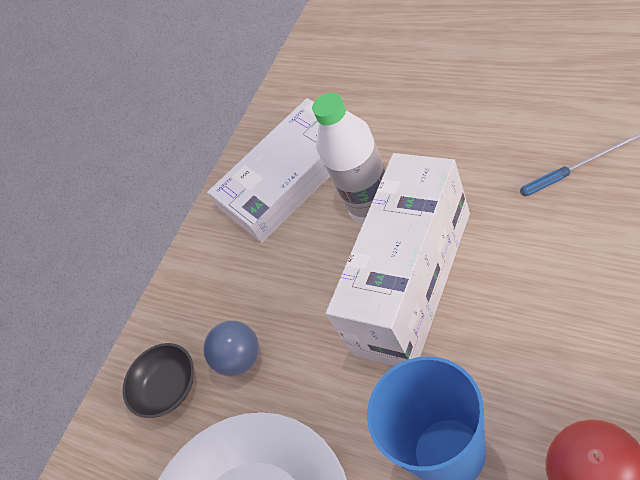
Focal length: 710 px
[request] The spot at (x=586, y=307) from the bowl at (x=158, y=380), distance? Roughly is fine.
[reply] My estimate is 44 cm.
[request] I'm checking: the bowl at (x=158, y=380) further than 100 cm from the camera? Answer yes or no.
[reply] No
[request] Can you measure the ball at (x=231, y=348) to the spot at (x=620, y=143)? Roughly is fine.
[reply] Straight line: 45 cm.
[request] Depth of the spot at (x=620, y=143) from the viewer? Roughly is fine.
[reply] Its depth is about 73 cm.
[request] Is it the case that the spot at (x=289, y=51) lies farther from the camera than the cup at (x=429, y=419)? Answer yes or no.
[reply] Yes
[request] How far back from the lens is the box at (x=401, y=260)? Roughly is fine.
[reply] I'd say 64 cm.
